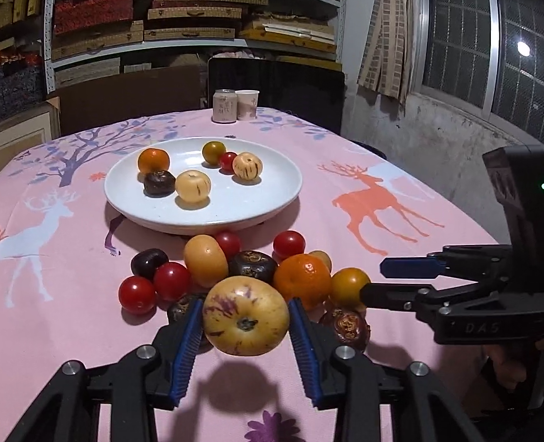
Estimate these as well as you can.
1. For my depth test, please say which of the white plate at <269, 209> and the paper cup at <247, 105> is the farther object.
The paper cup
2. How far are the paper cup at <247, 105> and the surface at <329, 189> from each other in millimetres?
420 millimetres
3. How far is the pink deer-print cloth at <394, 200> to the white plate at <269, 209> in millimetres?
247 millimetres
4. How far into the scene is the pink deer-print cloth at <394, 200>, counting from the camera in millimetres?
387 millimetres
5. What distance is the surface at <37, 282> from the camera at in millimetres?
165 millimetres
